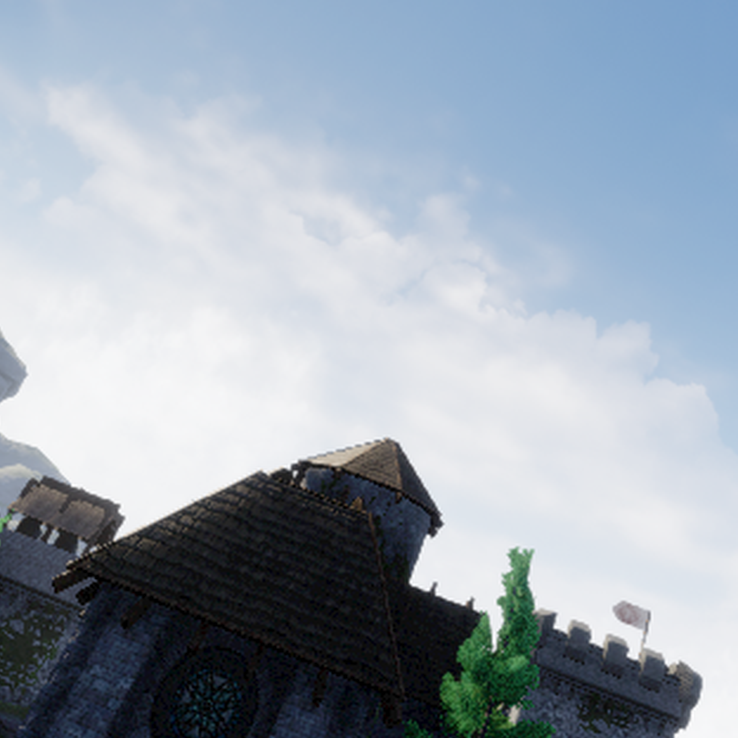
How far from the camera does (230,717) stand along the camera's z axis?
17.4 meters

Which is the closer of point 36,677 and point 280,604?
point 280,604

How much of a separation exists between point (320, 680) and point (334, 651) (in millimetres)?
564

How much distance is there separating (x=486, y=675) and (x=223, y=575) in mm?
6607

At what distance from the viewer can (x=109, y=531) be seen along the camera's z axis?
62039 mm

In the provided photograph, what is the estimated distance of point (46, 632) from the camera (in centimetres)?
5751

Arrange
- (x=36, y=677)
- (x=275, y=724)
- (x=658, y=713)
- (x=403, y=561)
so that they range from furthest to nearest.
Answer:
(x=36, y=677) > (x=658, y=713) > (x=403, y=561) > (x=275, y=724)

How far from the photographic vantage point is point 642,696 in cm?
5080

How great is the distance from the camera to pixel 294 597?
17.8 m

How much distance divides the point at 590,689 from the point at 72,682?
41768 mm

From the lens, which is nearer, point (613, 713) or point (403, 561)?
point (403, 561)

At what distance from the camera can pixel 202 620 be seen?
677 inches

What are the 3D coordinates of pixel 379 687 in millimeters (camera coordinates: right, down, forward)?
(503, 5944, 16509)

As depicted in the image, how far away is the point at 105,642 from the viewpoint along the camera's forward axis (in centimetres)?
1738

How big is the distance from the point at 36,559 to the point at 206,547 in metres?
44.5

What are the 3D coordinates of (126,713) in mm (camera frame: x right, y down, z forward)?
(-4276, 6248, 17255)

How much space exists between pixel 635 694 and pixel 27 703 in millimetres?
37735

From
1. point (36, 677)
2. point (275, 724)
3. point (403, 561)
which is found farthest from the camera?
point (36, 677)

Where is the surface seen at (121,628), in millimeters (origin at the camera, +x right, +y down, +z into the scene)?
(-4527, 4779, 17446)

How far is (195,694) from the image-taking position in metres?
17.6

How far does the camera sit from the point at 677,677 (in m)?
51.0

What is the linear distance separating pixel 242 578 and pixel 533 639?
7187 millimetres
